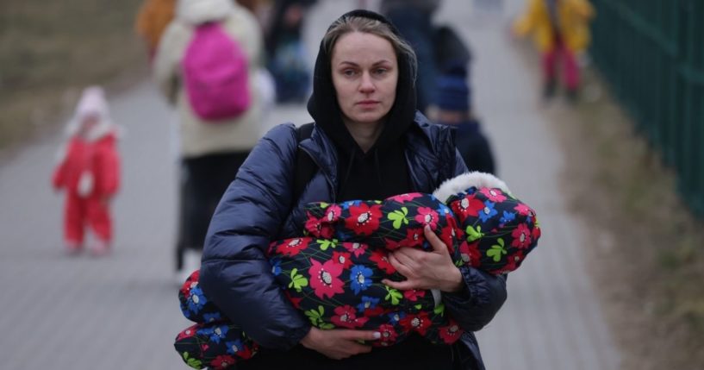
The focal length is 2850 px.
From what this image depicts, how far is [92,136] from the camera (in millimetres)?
20437

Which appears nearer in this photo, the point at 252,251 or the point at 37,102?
the point at 252,251

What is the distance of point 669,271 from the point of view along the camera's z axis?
1711cm

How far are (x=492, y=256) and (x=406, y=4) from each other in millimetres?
11264

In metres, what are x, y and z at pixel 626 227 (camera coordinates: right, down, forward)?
(1.93, 0.30, 20.08)

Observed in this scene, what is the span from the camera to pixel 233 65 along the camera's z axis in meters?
16.4

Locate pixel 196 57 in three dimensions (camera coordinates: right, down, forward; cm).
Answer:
(-89, -73, 1639)

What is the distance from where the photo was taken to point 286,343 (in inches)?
277

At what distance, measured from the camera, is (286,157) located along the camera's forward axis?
7328 millimetres

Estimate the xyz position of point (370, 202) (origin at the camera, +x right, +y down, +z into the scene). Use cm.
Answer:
(5, 4, 712)

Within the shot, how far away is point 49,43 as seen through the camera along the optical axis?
44969 millimetres

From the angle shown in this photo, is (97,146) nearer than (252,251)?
No

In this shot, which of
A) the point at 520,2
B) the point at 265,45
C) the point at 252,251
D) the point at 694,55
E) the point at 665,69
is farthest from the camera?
the point at 520,2

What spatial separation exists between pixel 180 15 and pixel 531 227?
9660mm

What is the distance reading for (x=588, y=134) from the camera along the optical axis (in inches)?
1126

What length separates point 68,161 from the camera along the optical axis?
2034 centimetres

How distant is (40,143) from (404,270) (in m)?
24.1

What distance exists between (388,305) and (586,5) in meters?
28.9

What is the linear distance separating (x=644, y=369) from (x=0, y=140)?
59.5ft

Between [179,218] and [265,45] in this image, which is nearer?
[179,218]

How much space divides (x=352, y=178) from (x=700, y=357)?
6562 mm

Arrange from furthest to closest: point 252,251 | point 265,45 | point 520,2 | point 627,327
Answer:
point 520,2
point 265,45
point 627,327
point 252,251

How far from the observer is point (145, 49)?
44.5 metres
